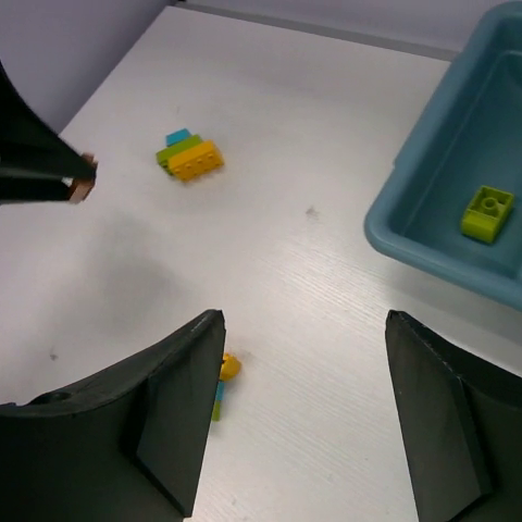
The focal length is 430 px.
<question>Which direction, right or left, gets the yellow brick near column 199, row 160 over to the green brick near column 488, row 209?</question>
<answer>Right.</answer>
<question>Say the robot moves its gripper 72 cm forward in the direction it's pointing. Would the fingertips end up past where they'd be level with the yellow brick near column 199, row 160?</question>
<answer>Yes.</answer>
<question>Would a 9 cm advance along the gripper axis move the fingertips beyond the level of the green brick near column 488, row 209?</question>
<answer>No.</answer>
